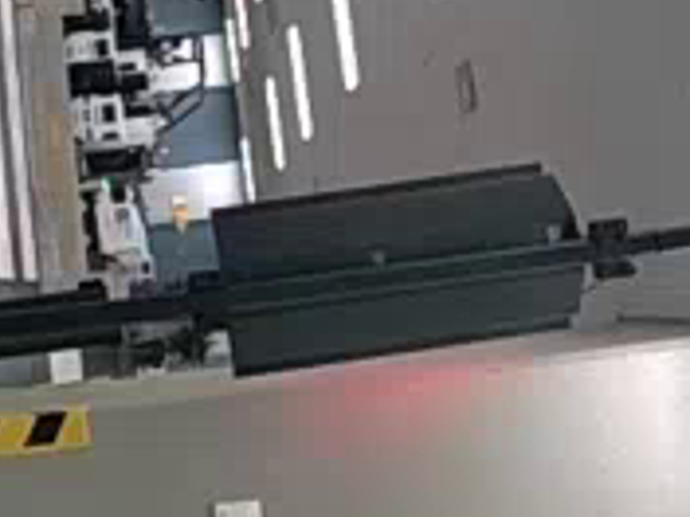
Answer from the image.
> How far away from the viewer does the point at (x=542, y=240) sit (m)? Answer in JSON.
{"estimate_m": 1.80}
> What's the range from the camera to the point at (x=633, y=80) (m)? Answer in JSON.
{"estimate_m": 2.96}
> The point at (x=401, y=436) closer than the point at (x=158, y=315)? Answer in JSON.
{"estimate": false}
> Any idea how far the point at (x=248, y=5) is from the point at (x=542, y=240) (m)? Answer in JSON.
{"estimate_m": 4.94}
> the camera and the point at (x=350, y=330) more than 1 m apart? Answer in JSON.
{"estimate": true}
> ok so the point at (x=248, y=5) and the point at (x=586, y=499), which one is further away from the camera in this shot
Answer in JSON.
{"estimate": "point at (x=248, y=5)"}
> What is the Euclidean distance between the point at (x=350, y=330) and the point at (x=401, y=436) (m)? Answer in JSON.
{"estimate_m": 0.75}
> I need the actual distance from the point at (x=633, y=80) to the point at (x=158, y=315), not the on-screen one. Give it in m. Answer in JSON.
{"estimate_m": 1.95}
